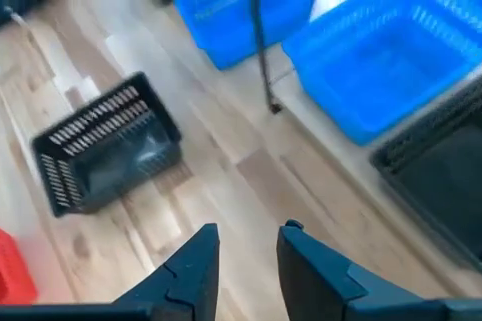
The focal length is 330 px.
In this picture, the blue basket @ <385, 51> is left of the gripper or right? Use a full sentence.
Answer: To reach the blue basket @ <385, 51>, the hand has to go right.
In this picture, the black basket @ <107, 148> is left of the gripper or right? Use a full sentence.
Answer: To reach the black basket @ <107, 148>, the hand has to go left.
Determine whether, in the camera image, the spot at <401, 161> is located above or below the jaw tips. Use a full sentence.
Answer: The spot at <401, 161> appears above the jaw tips in the camera image.
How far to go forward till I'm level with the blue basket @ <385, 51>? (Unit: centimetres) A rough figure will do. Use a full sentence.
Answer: Moving straight along its axis, the tool tip reaches the level of the blue basket @ <385, 51> after 25 centimetres.
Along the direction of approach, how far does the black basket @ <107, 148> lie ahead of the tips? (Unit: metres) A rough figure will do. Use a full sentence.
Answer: Measured along the approach axis, the fingertips are short of the black basket @ <107, 148> by 0.30 metres.
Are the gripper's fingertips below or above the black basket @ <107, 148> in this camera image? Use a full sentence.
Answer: In the camera image, the gripper's fingertips are below the black basket @ <107, 148>.
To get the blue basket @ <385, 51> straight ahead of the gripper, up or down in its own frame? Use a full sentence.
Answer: To aim directly at the blue basket @ <385, 51>, the end effector must shift, in its own frame, up.
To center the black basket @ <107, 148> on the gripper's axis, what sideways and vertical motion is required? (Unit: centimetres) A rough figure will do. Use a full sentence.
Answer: To center the black basket @ <107, 148> on the tool axis, the gripper moves 15 centimetres to the left and 5 centimetres down.
